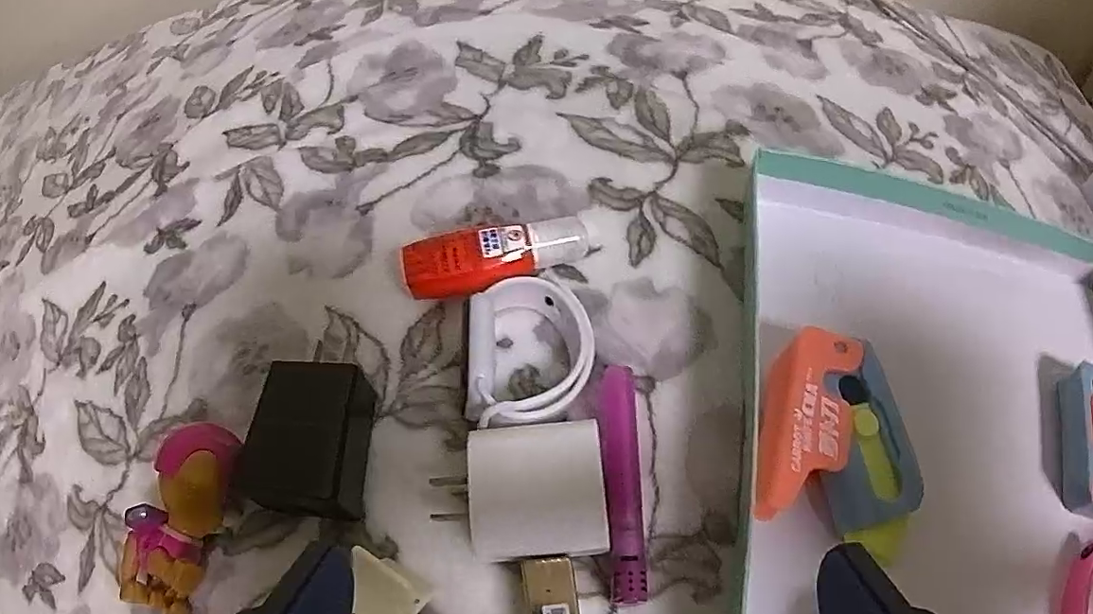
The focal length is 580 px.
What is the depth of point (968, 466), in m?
0.196
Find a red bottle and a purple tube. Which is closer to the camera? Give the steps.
Red bottle: pixel (481, 256), depth ≈ 21.9 cm
Purple tube: pixel (623, 483), depth ≈ 18.3 cm
Depths: 18.3 < 21.9
Closer to the camera: purple tube
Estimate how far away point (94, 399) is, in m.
0.214
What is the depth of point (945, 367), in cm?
21.5
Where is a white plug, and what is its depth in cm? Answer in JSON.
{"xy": [537, 493], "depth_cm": 17.3}
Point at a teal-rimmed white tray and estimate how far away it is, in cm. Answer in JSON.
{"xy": [750, 342], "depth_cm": 19.7}
